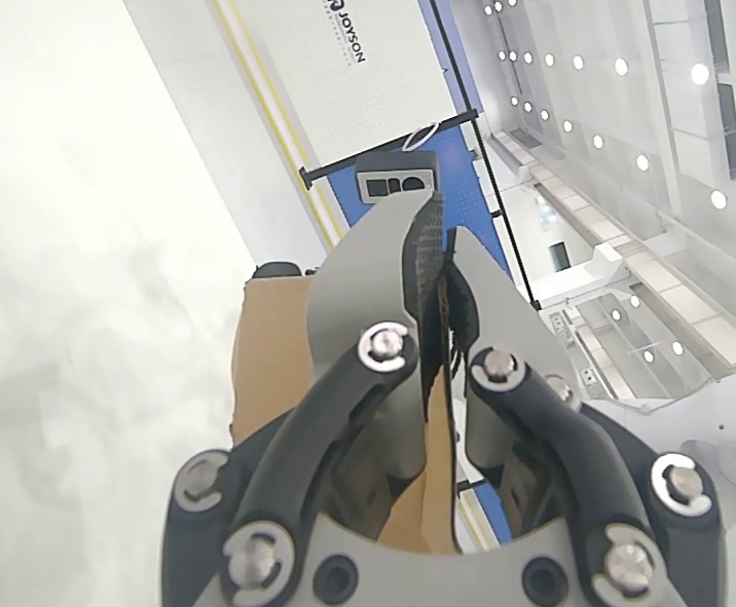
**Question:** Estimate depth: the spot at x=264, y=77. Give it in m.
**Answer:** 2.98 m.

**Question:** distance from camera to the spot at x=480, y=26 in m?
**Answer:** 7.39 m.

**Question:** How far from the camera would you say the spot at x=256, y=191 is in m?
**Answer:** 2.48 m.

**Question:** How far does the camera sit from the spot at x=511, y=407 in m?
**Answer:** 0.08 m.

